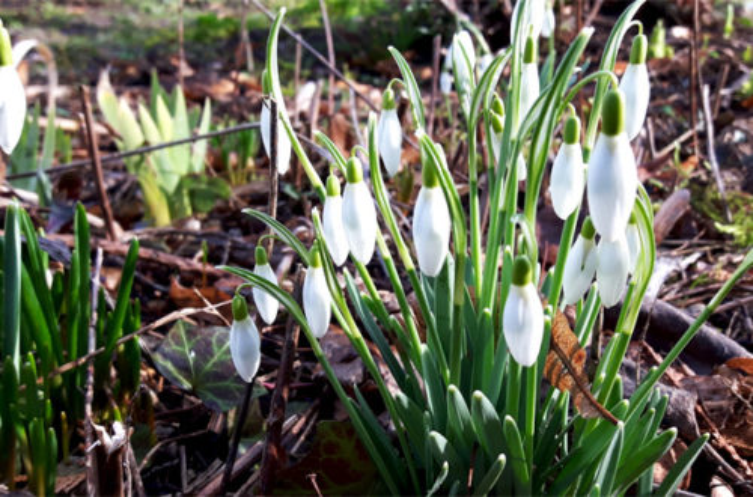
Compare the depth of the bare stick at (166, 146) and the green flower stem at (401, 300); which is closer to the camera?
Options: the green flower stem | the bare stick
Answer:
the green flower stem
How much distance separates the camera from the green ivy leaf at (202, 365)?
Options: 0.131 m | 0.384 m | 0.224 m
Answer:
0.384 m
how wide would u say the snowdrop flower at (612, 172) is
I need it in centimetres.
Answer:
1.0 cm
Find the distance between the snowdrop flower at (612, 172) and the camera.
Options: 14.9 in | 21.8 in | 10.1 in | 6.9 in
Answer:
10.1 in
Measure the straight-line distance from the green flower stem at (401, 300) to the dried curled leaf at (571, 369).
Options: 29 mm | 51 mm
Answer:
51 mm
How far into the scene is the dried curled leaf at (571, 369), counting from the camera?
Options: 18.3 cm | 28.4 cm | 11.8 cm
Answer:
28.4 cm
